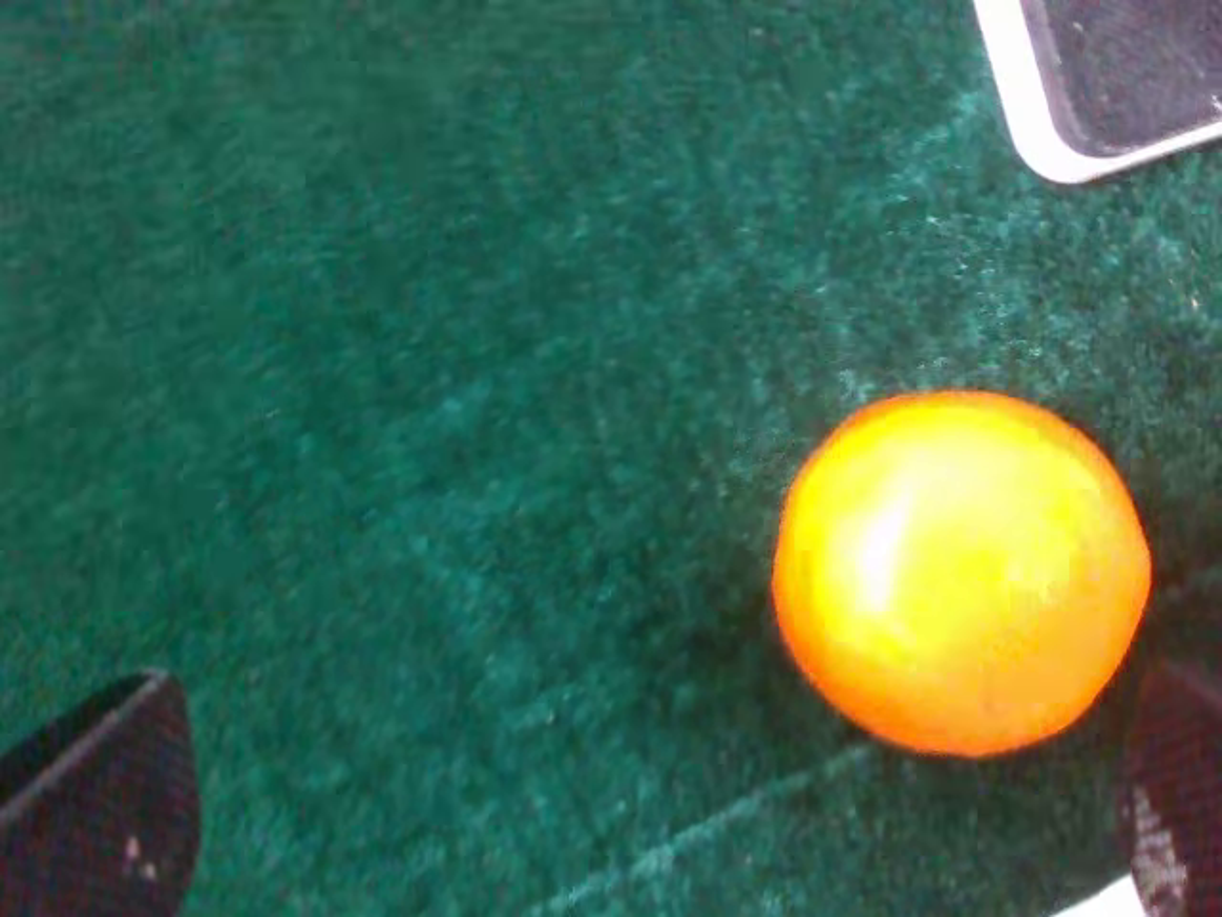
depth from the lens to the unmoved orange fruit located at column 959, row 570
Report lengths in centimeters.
22.3cm.
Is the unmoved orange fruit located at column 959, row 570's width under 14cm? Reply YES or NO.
YES.
